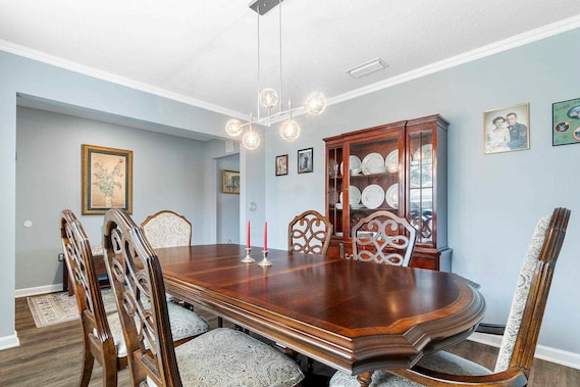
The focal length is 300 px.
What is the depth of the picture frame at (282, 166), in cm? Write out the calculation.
Opposite edges: (282, 154), (282, 176)
True span ≈ 29.8 cm
Apparent span = 176 − 154 = 22 px
Depth = focal length × true span / apparent span = 300 × 29.8 / 22 = 406.4 cm
